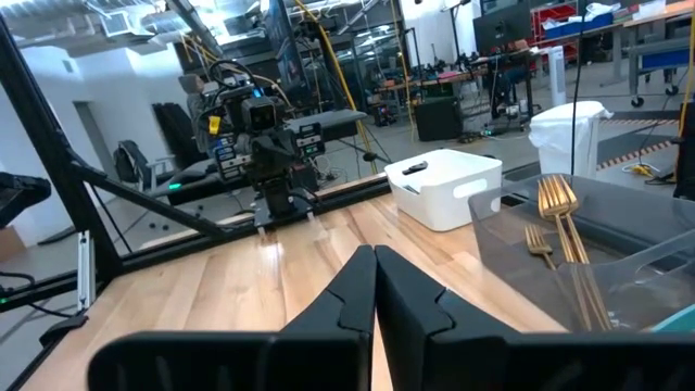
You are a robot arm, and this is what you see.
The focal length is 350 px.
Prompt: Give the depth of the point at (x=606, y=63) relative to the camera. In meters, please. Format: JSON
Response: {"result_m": 4.829}

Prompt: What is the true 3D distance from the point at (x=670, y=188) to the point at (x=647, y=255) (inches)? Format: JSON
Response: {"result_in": 100.5}

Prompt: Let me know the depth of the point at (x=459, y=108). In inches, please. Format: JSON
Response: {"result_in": 175.5}

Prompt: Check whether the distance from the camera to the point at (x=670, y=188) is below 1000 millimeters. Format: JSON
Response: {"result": false}

